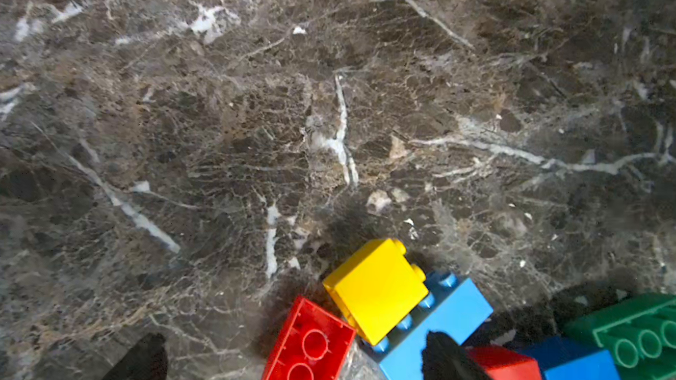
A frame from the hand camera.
| fingertips → the yellow brick near (377, 286) | 0.089 m. |
| forward gripper travel left to the small square green plastic brick near (649, 333) | 0.066 m. |
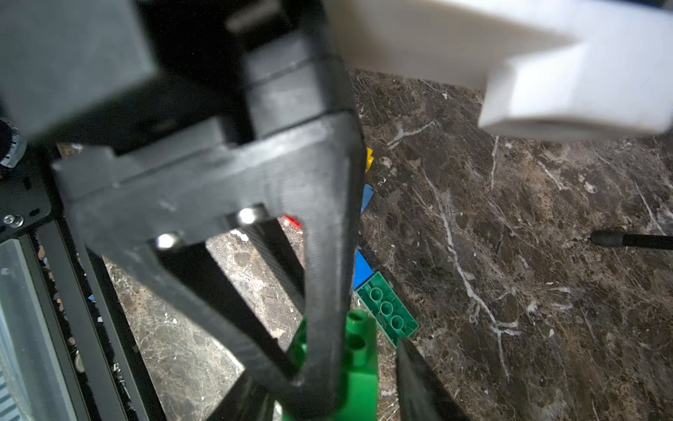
| fingertips → the long dark green plastic brick near (396, 320) | 0.167 m. |
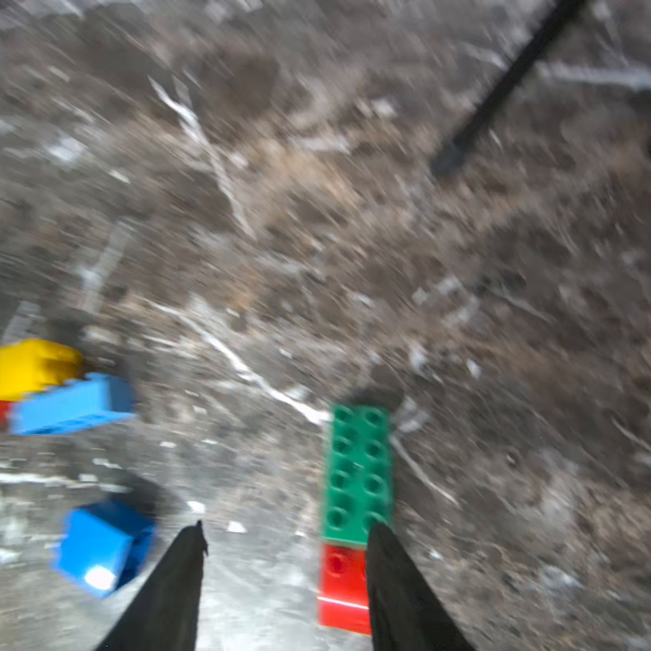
| fingertips → the long dark green lego brick near (357, 500) | 0.091 m. |
